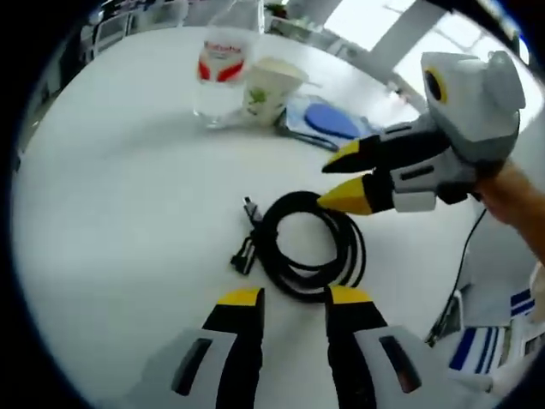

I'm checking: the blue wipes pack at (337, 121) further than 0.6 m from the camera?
nope
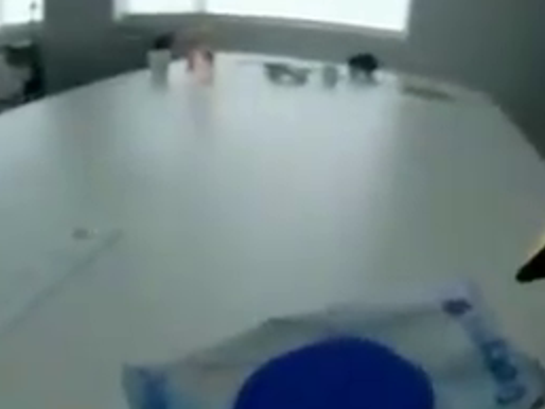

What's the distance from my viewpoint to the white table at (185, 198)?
around 0.523 m
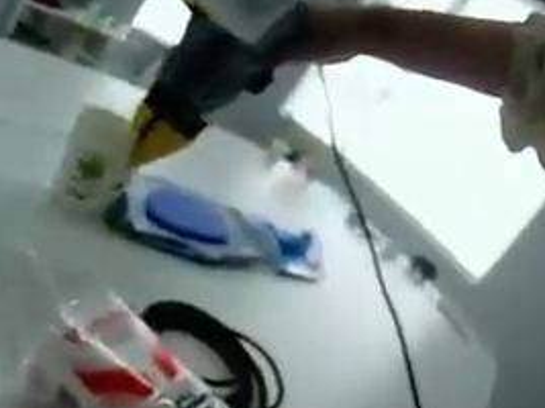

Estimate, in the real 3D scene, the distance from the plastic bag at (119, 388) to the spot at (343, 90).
around 2.906 m
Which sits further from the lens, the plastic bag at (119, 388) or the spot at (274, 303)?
the spot at (274, 303)
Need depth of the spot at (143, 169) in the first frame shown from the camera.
around 0.148 m
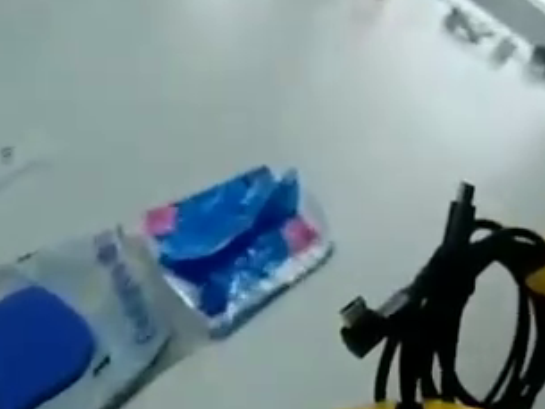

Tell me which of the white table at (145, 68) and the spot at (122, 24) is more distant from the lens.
the spot at (122, 24)
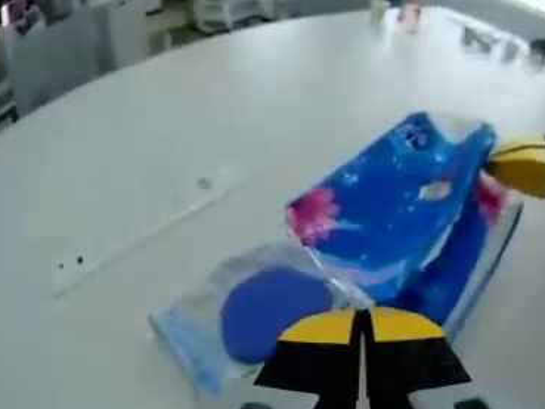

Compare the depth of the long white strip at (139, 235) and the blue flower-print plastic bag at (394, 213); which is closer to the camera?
the blue flower-print plastic bag
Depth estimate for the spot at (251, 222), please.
around 0.368 m
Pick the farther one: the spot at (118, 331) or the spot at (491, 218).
the spot at (118, 331)
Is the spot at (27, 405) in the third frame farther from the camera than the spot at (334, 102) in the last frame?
nope
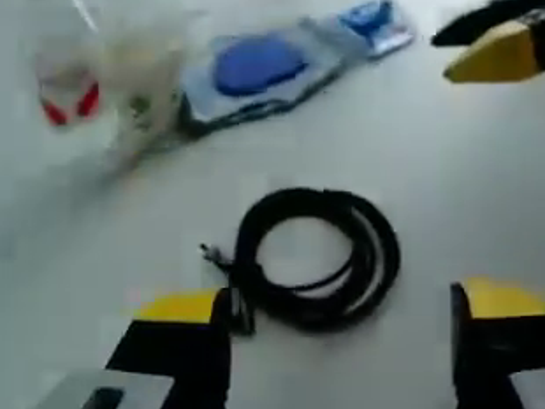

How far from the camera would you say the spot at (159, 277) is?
around 0.236 m
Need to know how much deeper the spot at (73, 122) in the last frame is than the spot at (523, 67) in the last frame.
around 0.076 m
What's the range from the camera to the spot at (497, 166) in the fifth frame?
around 0.153 m
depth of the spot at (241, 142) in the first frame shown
around 0.202 m
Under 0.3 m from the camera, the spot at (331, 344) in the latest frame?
yep
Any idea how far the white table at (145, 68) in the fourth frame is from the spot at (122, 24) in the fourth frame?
around 0.148 m
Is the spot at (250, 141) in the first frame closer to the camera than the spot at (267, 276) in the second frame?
yep
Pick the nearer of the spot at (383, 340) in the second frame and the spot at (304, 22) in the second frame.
the spot at (383, 340) in the second frame
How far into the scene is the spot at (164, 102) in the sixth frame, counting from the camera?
around 0.284 m
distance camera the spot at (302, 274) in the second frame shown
around 0.396 m
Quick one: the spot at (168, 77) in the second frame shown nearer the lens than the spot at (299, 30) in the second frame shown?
yep
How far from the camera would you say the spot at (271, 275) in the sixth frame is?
around 0.244 m
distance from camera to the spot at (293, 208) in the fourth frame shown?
around 0.315 m
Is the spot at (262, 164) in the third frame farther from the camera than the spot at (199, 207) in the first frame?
yep
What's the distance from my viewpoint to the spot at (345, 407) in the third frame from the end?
around 0.230 m
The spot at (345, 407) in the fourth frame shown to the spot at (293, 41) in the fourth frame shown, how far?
around 0.511 m
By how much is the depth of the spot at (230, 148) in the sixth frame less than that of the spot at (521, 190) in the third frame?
1.836 m
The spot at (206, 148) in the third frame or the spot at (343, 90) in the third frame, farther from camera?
the spot at (343, 90) in the third frame
